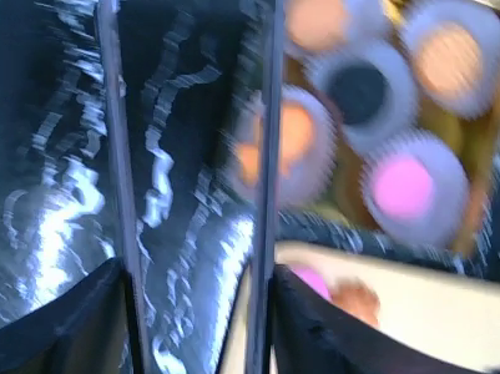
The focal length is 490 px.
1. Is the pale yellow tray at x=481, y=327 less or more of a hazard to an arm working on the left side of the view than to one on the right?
less
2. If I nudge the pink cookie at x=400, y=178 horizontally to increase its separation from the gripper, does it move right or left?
right
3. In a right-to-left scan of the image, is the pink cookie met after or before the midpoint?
before
